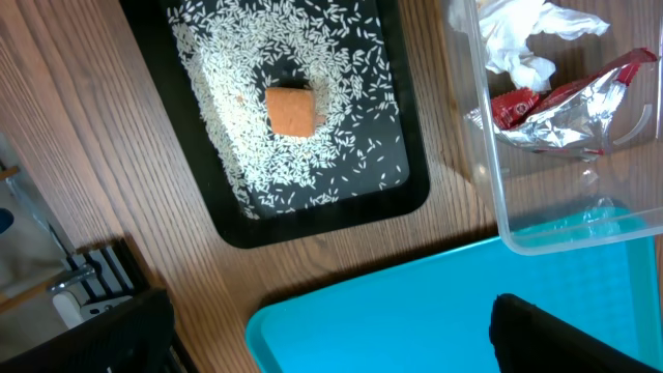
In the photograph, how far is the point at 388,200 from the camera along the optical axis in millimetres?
308

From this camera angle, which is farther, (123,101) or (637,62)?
(123,101)

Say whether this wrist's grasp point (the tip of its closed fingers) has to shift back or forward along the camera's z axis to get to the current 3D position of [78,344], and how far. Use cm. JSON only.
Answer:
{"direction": "back", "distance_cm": 3.3}

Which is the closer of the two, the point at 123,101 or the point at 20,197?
the point at 123,101

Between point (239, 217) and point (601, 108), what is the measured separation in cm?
31.0

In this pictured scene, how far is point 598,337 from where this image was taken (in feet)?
1.182

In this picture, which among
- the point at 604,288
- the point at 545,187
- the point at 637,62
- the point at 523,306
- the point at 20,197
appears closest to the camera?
the point at 523,306

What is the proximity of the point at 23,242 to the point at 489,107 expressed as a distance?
183.8 cm

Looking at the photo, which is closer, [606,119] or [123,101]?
[606,119]

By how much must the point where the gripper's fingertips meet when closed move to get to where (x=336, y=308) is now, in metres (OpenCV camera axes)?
(0.005, 0.097, 0.268)

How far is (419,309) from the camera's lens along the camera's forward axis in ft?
1.176

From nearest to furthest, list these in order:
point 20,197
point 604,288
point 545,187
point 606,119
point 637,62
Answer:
point 637,62
point 606,119
point 545,187
point 604,288
point 20,197

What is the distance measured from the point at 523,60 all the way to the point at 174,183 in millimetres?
312

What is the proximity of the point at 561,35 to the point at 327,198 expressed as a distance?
0.720 feet

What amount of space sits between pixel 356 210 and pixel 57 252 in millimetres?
1615

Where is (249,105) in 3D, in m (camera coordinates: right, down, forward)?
(-0.072, -0.071, 0.290)

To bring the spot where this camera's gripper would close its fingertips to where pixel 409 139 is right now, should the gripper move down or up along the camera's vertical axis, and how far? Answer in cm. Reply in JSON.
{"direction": "up", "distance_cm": 7.5}

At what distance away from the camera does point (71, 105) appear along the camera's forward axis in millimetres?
302

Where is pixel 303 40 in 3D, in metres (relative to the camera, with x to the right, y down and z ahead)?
(-0.024, -0.118, 0.271)

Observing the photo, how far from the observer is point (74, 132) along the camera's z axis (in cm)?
31.1

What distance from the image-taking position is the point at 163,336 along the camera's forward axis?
91 millimetres

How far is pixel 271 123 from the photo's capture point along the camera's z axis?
27.4 cm

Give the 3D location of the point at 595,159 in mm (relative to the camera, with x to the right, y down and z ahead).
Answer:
(226, -25, 287)

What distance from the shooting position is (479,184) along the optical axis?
1.013 feet

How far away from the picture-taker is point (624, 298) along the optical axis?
342mm

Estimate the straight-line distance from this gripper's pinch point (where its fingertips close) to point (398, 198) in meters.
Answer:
0.220

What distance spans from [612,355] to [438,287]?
30.2cm
